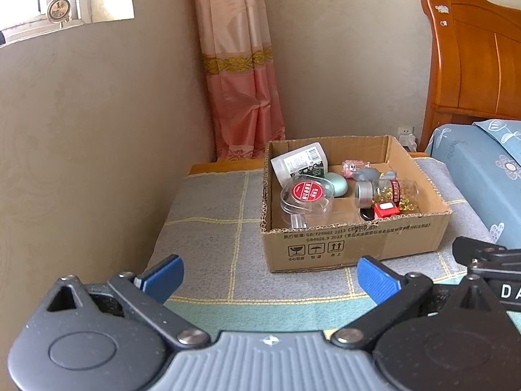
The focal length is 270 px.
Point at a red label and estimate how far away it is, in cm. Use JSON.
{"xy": [308, 191], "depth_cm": 38.4}
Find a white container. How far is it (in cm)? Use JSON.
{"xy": [308, 159], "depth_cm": 40.8}
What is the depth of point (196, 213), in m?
0.452
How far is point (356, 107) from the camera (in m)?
1.143
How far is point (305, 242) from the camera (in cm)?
30.8
